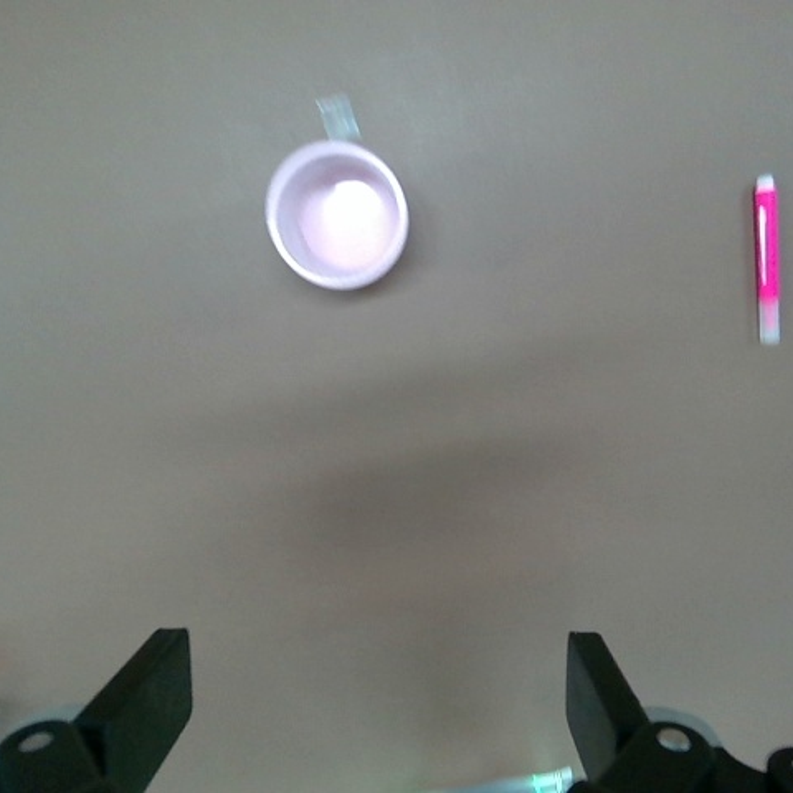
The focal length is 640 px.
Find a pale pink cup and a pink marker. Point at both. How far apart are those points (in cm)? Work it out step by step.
Pale pink cup: at (337, 213), depth ~ 49.8 cm
Pink marker: at (767, 258), depth ~ 52.2 cm
Offset in the image plane ~ 35.0 cm
Depth offset = 52.2 - 49.8 = 2.4 cm
Straight-line distance = sqrt(offset in the image plane**2 + depth offset**2) = sqrt(35.0**2 + 2.4**2) = 35.1 cm
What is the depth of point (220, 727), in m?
0.62
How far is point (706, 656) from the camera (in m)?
0.62
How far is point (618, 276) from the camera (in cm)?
52.4
